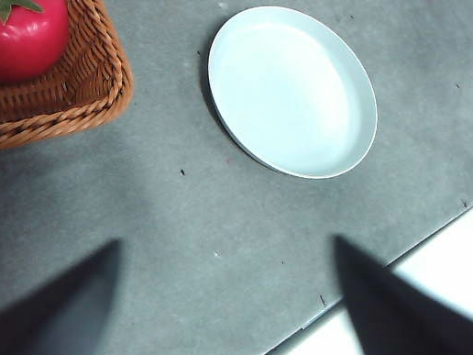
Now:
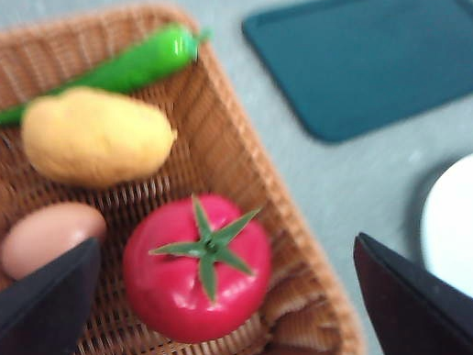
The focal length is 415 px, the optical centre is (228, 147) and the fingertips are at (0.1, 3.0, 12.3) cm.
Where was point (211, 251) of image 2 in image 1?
out of view
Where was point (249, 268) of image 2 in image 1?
[41, 9]
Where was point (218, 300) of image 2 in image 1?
[12, 31]
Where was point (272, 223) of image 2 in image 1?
[77, 3]
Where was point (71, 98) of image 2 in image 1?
out of view
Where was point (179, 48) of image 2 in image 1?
out of view
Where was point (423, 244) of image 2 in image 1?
[210, 64]
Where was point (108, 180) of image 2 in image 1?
out of view
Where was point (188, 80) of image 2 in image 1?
out of view
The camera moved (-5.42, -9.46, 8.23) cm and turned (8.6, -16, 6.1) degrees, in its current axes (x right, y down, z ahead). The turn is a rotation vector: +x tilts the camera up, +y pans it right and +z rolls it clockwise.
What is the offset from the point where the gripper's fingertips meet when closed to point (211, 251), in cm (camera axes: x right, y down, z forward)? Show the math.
Same point in image 1: out of view, so can't triangulate
Depth: about 21.3 cm
Right of the camera = (x - centre x) * depth / focal length = (211 - 228) * 21.3 / 415 = -0.9 cm
Down from the camera = (y - centre y) * depth / focal length = (251 - 147) * 21.3 / 415 = 5.3 cm
Offset = (right, down, depth) - fingertips = (-0.9, 5.3, 21.3) - (0.1, 3.0, 12.3) = (-1.0, 2.3, 9.0) cm
If I closed now, would that point be between the fingertips? no
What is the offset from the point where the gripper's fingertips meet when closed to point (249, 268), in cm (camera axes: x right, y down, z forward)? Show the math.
Same point in image 1: (41, 9)
Lens distortion: small
Corrected for the turn = (41, 9) rotated by (-8.6, 16, -6.1) degrees = (163, 96)
Disparity in y = 96 - 268 = -172 px
Pixels from centre = 96 - 147 = -51 px
Depth = (focal length * move down - pixels from centre * move ahead) / disparity = (415 * (-9.46) - (-51) * 8.23) / (-172) = (-3925.9 - (-419.73)) / (-172) = -3506.17 / (-172) = 20.4 cm
Right of the camera = (x - centre x) * depth / focal length = (249 - 228) * 20.4 / 415 = 1.0 cm
Down from the camera = (y - centre y) * depth / focal length = (268 - 147) * 20.4 / 415 = 5.9 cm
Offset = (right, down, depth) - fingertips = (1.0, 5.9, 20.4) - (0.1, 3.0, 12.3) = (0.9, 2.9, 8.1) cm
If I closed now, would that point be between the fingertips? no
